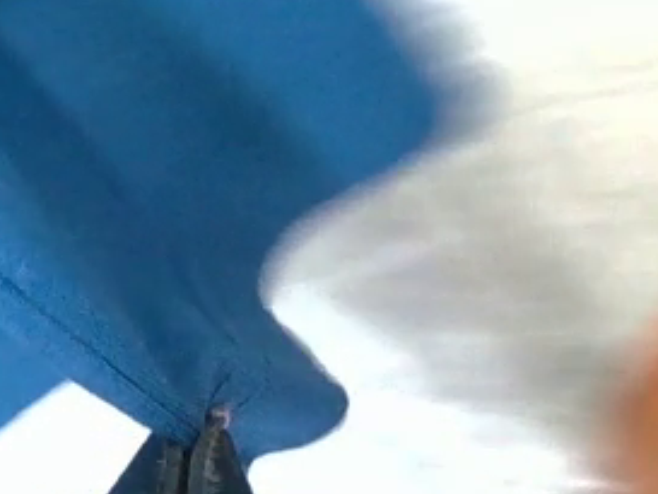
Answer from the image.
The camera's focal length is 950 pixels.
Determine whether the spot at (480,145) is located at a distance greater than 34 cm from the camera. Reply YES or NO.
NO
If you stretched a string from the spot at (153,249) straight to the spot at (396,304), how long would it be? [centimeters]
approx 6 cm
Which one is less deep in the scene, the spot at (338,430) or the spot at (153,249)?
The spot at (153,249), it seems.
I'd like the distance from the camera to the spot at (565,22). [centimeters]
Approximately 21 cm.
